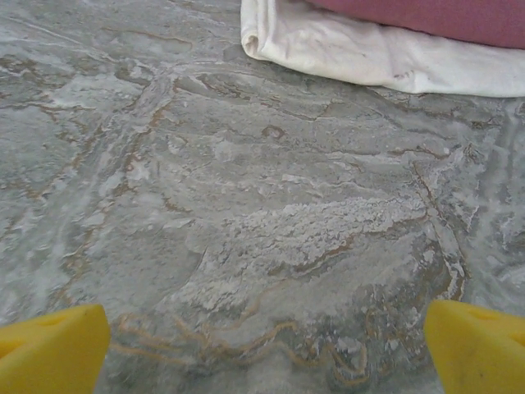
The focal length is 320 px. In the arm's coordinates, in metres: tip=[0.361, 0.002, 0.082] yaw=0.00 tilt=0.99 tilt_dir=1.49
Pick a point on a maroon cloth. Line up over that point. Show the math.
Maroon cloth: pixel (490, 22)
Where the gripper would land: (249, 345)
Gap right in the image: about 0.189 m
Gap up in the image: about 0.233 m
Image right, in the arm's axes = (cos(yaw), sin(yaw)) = (cos(0.00), sin(0.00)) = (1.000, 0.000)
Image up, in the arm's axes = (-sin(yaw), cos(yaw)) = (0.000, 1.000)
Move = gap right * image right + gap up * image up = 0.189 * (1.000, 0.000) + 0.233 * (0.000, 1.000) = (0.189, 0.233) m
Goal = tip + move = (0.361, 0.002) + (0.189, 0.233) = (0.550, 0.235) m
Length of the move = sqrt(0.189^2 + 0.233^2) = 0.300 m
Lined up before moving (within 0.02 m)? 0.300 >= 0.02, so no
